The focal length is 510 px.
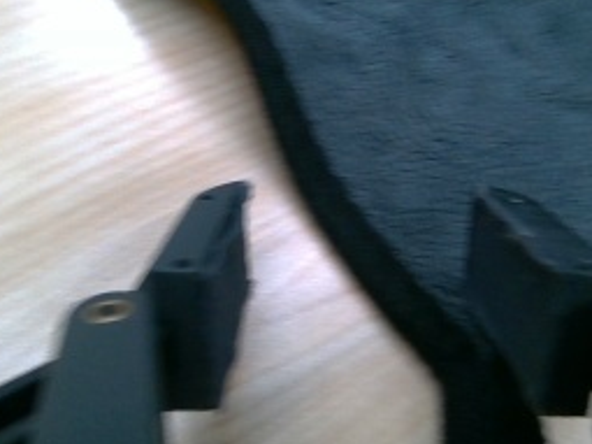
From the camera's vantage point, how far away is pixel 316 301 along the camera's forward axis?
112 millimetres

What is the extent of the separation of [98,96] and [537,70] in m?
0.123

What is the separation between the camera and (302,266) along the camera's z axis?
0.378 ft

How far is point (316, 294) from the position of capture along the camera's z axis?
112 millimetres

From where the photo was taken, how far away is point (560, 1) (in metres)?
0.163

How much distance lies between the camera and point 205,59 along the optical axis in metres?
0.143

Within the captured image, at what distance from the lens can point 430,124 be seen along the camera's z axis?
0.411 feet

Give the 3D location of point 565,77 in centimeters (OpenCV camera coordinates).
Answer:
(7.8, -4.2, 14.4)

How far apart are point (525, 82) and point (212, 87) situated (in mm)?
88

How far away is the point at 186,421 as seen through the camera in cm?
9.7

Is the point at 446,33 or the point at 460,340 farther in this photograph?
the point at 446,33

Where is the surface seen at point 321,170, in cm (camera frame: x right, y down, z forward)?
(0.6, -1.2, 11.4)

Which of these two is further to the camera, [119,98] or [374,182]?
[119,98]

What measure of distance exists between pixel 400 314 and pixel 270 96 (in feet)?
0.213

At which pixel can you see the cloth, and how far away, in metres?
(539, 66), 0.146 metres

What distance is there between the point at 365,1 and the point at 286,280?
0.304ft

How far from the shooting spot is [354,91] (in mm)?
128

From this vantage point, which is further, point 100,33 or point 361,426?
point 100,33
